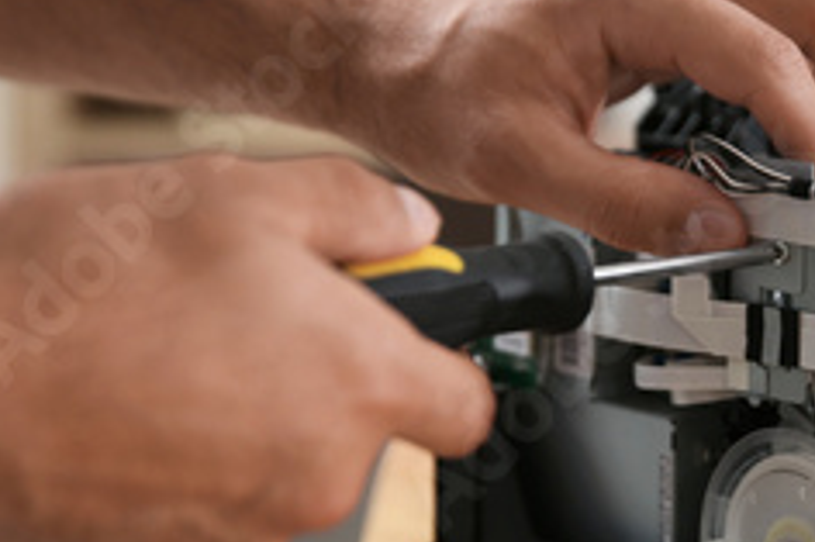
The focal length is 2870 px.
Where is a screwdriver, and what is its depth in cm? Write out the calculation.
Position in the image: (523, 284)
Endpoints: (378, 295), (785, 257)
Apparent size = √((785 − 378)² + (295 − 257)²) = 409 px
True size ≈ 13.0 cm
Depth = focal length × true size / apparent size = 2870 × 13.0 / 409 = 91.2 cm
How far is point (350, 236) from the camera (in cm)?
85.2
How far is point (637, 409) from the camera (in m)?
1.011
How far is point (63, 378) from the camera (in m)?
0.790
